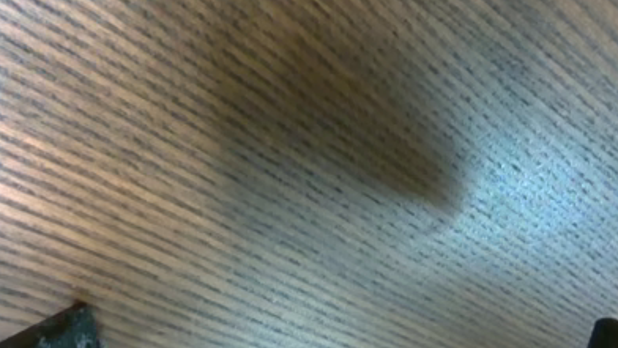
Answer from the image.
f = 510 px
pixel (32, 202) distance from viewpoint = 8.6 centimetres
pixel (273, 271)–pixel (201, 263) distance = 1.4 centimetres
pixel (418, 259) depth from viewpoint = 11.1 centimetres
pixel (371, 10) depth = 8.1 centimetres
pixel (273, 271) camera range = 10.5 centimetres
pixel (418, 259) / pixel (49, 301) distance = 7.2 centimetres
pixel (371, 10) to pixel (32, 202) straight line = 6.3 centimetres
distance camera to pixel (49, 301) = 9.7 centimetres
